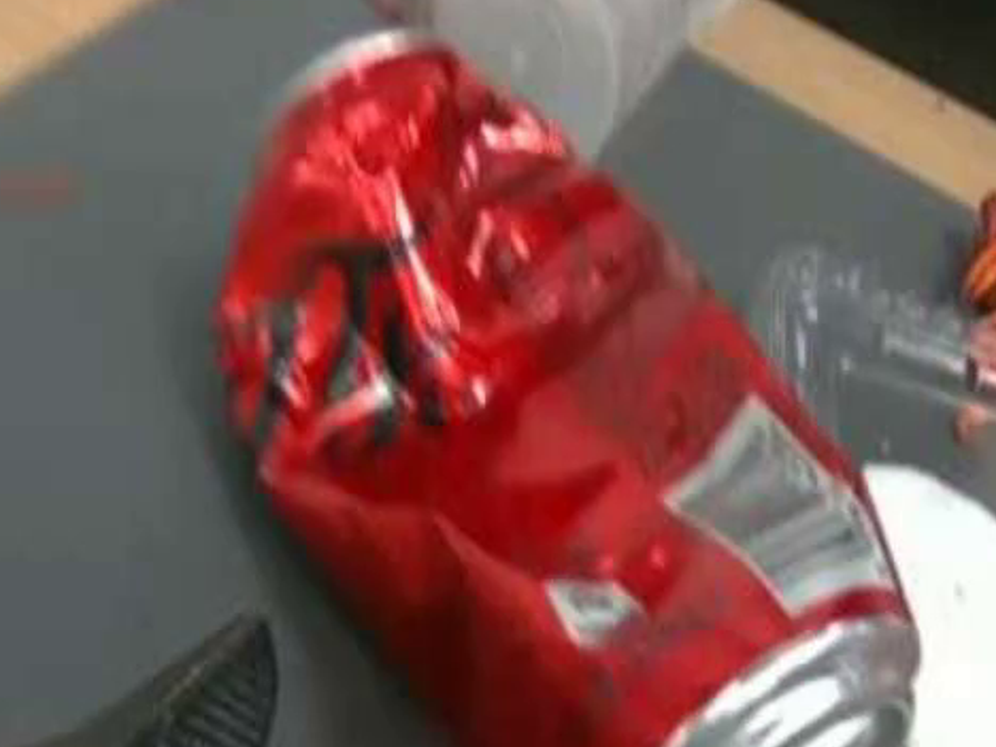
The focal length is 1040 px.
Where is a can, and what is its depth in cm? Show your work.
Location: (548, 492)
Opposite edges: (358, 618), (764, 358)
Span in pixels = √((764 - 358)² + (618 - 358)²) = 482 px
Actual span ≈ 7.1 cm
Distance = focal length · actual span / span in pixels = 1040 · 7.1 / 482 = 15.3 cm
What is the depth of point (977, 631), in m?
0.233
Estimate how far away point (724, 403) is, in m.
0.154
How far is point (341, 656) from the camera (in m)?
0.169
